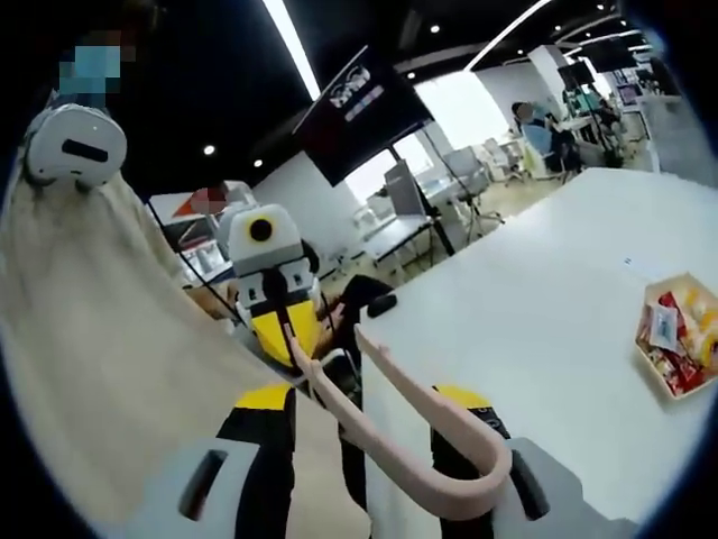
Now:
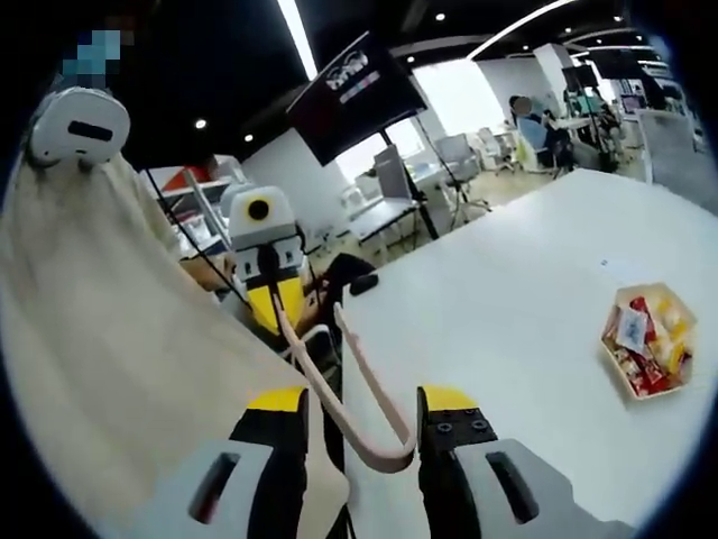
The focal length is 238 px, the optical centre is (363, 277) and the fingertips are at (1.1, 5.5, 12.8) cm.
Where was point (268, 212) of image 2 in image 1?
[272, 233]
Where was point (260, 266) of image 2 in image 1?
[266, 291]
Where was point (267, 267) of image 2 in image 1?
[274, 292]
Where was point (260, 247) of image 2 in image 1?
[265, 271]
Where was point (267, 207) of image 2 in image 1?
[270, 226]
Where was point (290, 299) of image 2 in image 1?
[301, 324]
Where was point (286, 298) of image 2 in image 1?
[297, 323]
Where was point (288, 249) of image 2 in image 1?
[296, 272]
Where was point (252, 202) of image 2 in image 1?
[254, 222]
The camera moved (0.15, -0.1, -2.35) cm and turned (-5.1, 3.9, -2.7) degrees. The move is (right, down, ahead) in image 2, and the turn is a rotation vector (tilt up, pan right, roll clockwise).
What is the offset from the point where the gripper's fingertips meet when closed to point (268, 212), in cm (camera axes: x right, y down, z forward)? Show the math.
Same point in image 1: (272, 233)
Lens distortion: too large to triangulate
Estimated depth ≈ 23.4 cm
Right of the camera ≈ -10.2 cm
Down from the camera ≈ -7.0 cm
Offset = (right, down, depth) - fingertips = (-10.2, -7.0, 23.4) - (1.1, 5.5, 12.8) = (-11.3, -12.5, 10.6) cm
If I closed now, would that point be between the fingertips? no
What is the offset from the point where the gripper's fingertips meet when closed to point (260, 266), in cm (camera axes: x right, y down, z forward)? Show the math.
Same point in image 1: (266, 291)
Lens distortion: too large to triangulate
Estimated depth ≈ 23.4 cm
Right of the camera ≈ -10.9 cm
Down from the camera ≈ -1.2 cm
Offset = (right, down, depth) - fingertips = (-10.9, -1.2, 23.4) - (1.1, 5.5, 12.8) = (-12.0, -6.7, 10.6) cm
If I closed now, would that point be between the fingertips? no
